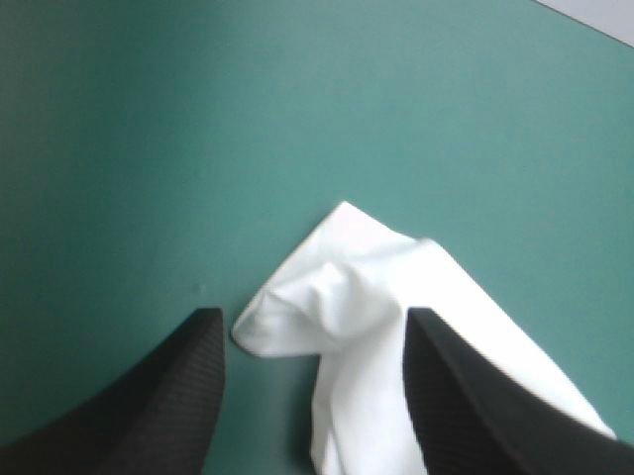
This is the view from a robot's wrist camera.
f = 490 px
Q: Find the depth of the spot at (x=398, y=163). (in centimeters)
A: Approx. 24.6 cm.
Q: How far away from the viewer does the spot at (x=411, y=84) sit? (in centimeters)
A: Approx. 26.6 cm.
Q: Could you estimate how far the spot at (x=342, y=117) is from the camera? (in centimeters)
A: Approx. 24.3 cm.
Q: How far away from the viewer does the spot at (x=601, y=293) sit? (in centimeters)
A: Approx. 26.4 cm.
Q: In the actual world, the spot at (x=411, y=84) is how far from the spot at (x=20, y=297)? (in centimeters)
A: Approx. 20.6 cm.
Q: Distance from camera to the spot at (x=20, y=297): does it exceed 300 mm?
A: No.
